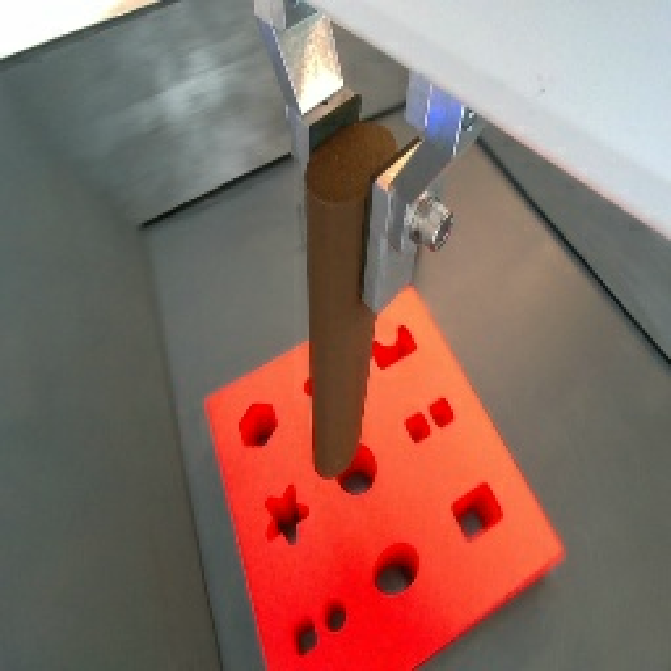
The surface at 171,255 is 0 millimeters above the work surface.
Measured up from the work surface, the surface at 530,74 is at 343 millimeters.
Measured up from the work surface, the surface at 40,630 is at 101 millimeters.
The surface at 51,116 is 109 millimeters above the work surface.
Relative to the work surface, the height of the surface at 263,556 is 51 millimeters.
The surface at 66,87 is 123 millimeters above the work surface.
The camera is 379 millimeters above the work surface.
